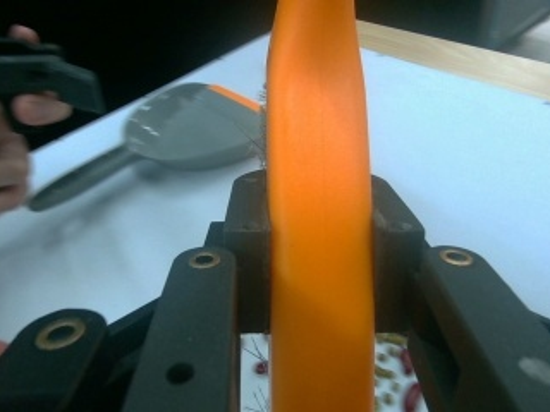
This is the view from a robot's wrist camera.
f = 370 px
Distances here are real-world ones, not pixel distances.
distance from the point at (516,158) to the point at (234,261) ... 12 inches
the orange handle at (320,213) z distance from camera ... 3 inches
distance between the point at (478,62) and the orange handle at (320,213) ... 18 inches
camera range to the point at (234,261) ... 3 inches
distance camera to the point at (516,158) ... 12 inches
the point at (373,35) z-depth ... 21 inches
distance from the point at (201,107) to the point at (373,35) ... 11 inches
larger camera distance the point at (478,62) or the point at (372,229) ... the point at (478,62)
